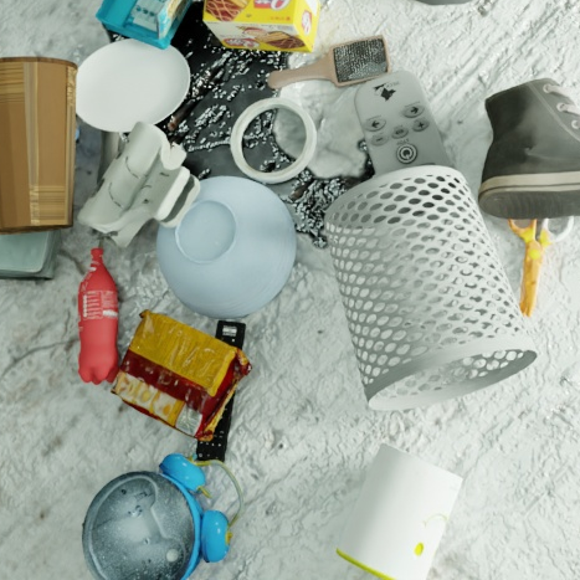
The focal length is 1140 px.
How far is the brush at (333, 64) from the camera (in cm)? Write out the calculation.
Opposite edges: (267, 84), (388, 54)
Real size across the view ≈ 13.3 cm
Size in the image = √((388 − 267)² + (84 − 54)²) = 125 px
Distance = focal length × real size ÷ size in the image = 1140 × 13.3 ÷ 125 = 121.3 cm
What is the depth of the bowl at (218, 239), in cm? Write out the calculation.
Opposite edges: (226, 176), (226, 319)
Real size across the view ≈ 14.6 cm
Size in the image = 319 − 176 = 143 px
Distance = focal length × real size ÷ size in the image = 1140 × 14.6 ÷ 143 = 116.4 cm
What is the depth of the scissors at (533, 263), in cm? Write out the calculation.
Opposite edges: (526, 220), (530, 316)
Real size across the view ≈ 9.3 cm
Size in the image = √((530 − 526)² + (316 − 220)²) = 96 px
Distance = focal length × real size ÷ size in the image = 1140 × 9.3 ÷ 96 = 110.4 cm
